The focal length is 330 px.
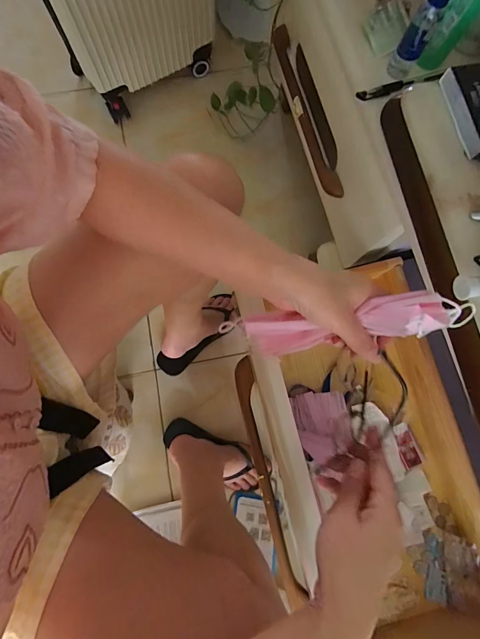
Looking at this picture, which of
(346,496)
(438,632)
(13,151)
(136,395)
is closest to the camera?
(13,151)

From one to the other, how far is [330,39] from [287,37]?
86 mm

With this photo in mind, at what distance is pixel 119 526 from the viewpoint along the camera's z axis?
0.39 metres

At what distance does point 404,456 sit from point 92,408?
0.48m

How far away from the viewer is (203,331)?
698mm

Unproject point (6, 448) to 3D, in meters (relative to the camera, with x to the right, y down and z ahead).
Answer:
(-0.164, 0.089, 0.238)

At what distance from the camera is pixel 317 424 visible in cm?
54.4

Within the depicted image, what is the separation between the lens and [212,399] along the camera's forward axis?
0.80 m

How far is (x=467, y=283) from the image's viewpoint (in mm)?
324

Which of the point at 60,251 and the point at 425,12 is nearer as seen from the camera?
the point at 60,251

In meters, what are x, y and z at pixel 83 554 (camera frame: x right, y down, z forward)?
(-0.161, 0.238, 0.355)

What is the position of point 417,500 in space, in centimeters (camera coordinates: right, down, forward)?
(27.4, 27.8, 54.8)

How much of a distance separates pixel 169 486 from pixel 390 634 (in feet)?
1.44

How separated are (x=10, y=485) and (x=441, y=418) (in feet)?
1.92

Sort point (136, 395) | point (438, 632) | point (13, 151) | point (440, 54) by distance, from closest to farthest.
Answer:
point (13, 151), point (440, 54), point (438, 632), point (136, 395)

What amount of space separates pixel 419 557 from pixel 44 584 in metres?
0.52

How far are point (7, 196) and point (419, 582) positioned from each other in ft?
2.34

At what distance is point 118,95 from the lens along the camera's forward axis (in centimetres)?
77.9

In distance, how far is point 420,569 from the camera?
0.54 metres

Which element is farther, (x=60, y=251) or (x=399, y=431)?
(x=399, y=431)

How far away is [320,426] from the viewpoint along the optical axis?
0.54 metres

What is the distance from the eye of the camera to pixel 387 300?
12.08 inches
